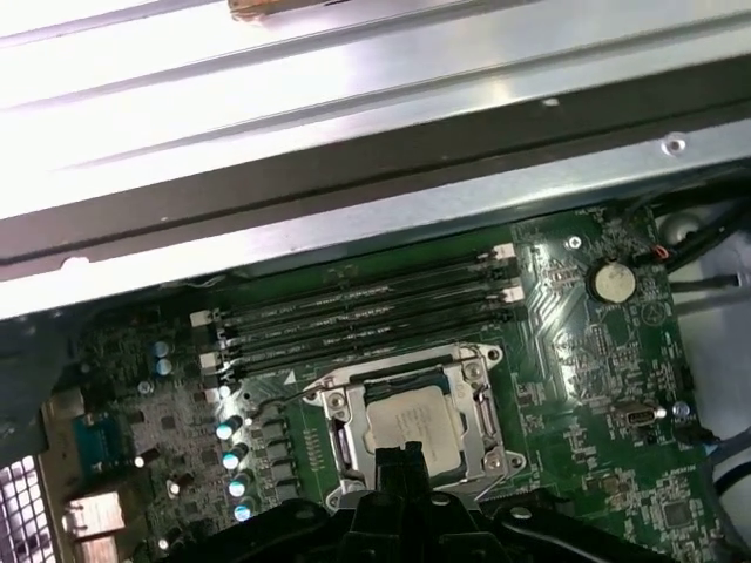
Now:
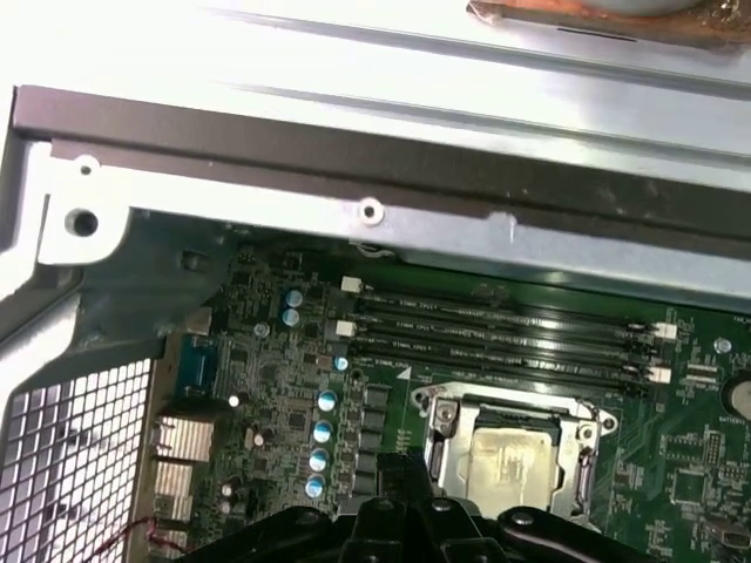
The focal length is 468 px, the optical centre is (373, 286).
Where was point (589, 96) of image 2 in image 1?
[383, 55]
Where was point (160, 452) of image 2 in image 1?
[78, 534]
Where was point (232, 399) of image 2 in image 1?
[137, 460]
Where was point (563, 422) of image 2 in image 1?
[447, 369]
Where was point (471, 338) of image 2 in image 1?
[337, 323]
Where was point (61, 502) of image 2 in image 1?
out of view
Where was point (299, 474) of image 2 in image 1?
[229, 504]
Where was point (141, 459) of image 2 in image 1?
[58, 548]
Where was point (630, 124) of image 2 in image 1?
[427, 67]
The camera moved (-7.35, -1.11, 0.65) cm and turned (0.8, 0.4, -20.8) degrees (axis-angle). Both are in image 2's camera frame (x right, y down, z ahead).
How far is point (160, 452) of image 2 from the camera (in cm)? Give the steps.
Same point in image 1: (78, 534)
Lens distortion: small
Without the rotation = (78, 534) rotated by (-0.8, -0.4, 20.8) degrees = (1, 420)
Parallax in x = 1 - 160 = -159 px
Pixels from centre = 1 - 373 = -372 px
Depth = (focal length * move right - pixels from centre * move ahead) / parallax = (468 * (-7.35) - (-372) * 0.65) / (-159) = (-3439.8 - (-241.8)) / (-159) = -3198 / (-159) = 20.1 cm
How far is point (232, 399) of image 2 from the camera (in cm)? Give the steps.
Same point in image 1: (137, 460)
Lens distortion: small
Without the rotation = (137, 460) rotated by (-0.8, -0.4, 20.8) degrees = (84, 371)
Parallax in x = 84 - 232 = -148 px
Pixels from centre = 84 - 373 = -289 px
Depth = (focal length * move right - pixels from centre * move ahead) / parallax = (468 * (-7.35) - (-289) * 0.65) / (-148) = (-3439.8 - (-187.85)) / (-148) = -3251.95 / (-148) = 22.0 cm
